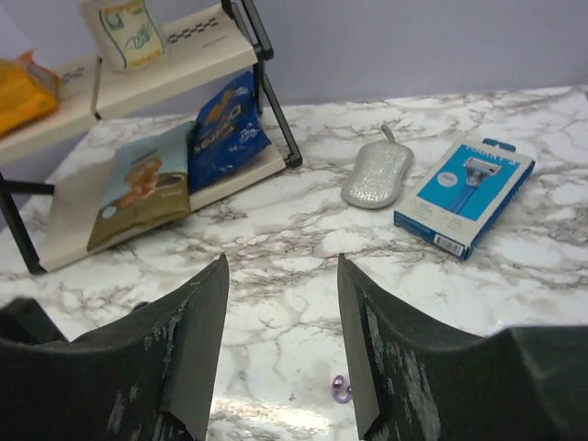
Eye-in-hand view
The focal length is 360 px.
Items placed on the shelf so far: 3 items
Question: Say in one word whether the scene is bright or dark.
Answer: Bright

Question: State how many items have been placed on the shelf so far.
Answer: 3 items

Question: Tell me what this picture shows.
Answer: A black two-fingered gripper is over a marble-patterned table with a blue box, a grey rounded object and a shelf rack holding packaged goods.

Question: The blue boxed razor at 463,195 right of the gripper?
Answer: yes

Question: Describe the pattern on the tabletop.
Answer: The tabletop is white with grey, marble-like veins.

Question: Along the approach direction, how far is the blue boxed razor at 463,195 past the fingertips?
Answer: Still 27.3 cm.

